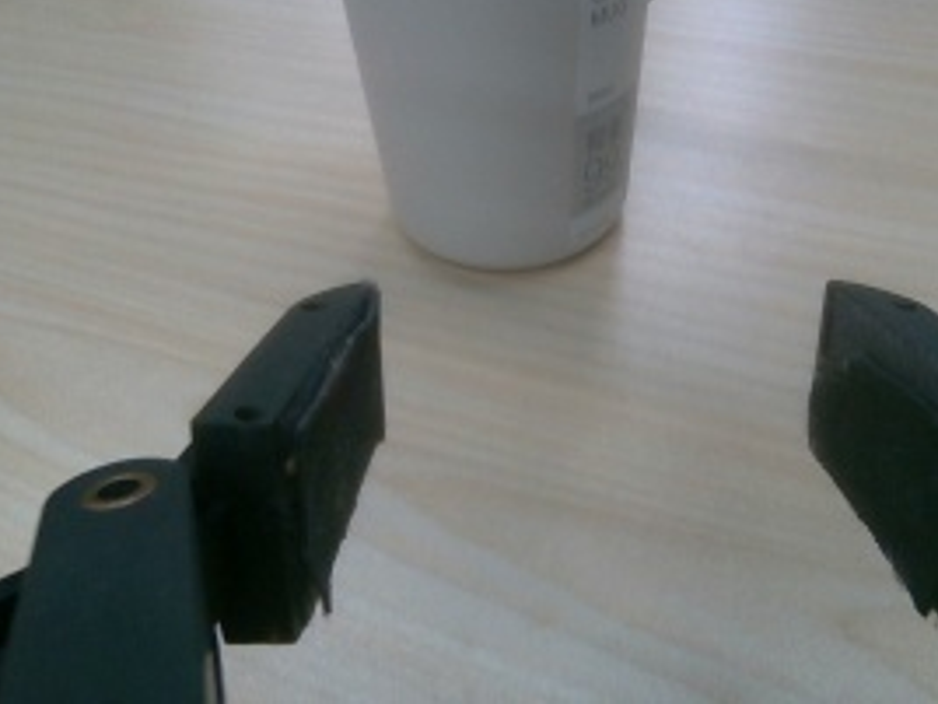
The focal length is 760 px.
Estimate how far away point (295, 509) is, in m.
0.069
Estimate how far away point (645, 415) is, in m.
0.176
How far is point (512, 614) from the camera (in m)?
0.143
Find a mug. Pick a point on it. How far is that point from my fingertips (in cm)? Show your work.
Where the fingertips would meet: pixel (592, 329), depth ≈ 11.2 cm
Mug: pixel (498, 57), depth ≈ 16.3 cm
Ahead = object depth − fingertip depth = 16.3 − 11.2 = 5.1 cm
Right of the fingertips ≈ -1.6 cm
Down from the fingertips ≈ -5.5 cm
Total distance = √(ahead² + right² + down²) = √(5.1² + (-1.6)² + (-5.5)²) = 7.7 cm
